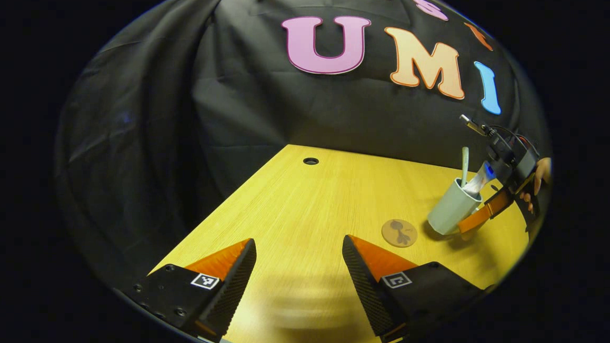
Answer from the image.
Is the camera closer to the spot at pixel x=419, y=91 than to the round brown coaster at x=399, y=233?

no

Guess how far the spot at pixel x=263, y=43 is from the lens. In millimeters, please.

approx. 432 mm

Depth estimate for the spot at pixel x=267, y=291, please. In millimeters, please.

approx. 174 mm

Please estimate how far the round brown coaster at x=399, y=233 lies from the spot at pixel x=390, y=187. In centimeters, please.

approx. 18.7 cm

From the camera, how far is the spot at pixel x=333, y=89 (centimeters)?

approx. 51.1 cm

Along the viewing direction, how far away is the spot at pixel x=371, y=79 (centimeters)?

approx. 45.9 cm

